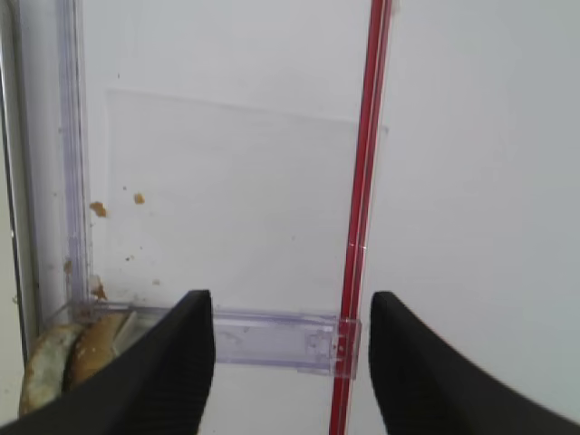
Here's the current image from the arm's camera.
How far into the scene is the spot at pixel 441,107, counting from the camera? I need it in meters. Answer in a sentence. The distance from the camera to the spot at pixel 441,107 is 0.245 m.
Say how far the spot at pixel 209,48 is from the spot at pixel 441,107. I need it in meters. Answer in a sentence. The spot at pixel 209,48 and the spot at pixel 441,107 are 0.130 m apart.
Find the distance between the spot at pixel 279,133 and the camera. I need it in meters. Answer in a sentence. The image puts the spot at pixel 279,133 at a depth of 0.248 m.
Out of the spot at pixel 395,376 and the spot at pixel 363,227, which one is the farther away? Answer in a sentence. Checking the spot at pixel 395,376 against the spot at pixel 363,227, the farther from the camera turns out to be the spot at pixel 363,227.
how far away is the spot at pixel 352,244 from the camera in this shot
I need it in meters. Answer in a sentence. The camera is separated from the spot at pixel 352,244 by 0.263 m.
